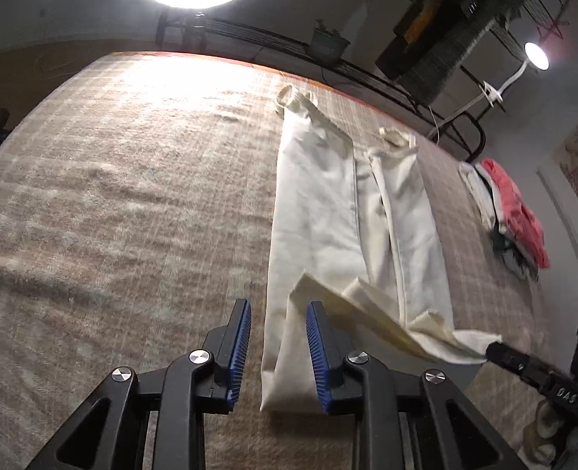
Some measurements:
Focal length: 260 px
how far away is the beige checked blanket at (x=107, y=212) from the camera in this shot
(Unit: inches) Around 6.9 in
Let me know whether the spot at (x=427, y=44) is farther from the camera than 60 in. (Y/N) N
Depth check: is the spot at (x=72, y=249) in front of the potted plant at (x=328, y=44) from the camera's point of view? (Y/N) Y
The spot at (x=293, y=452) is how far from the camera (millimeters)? Around 129 mm
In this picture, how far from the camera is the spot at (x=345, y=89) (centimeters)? Around 120.4 cm
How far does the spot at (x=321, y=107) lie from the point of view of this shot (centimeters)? Around 38.0 cm
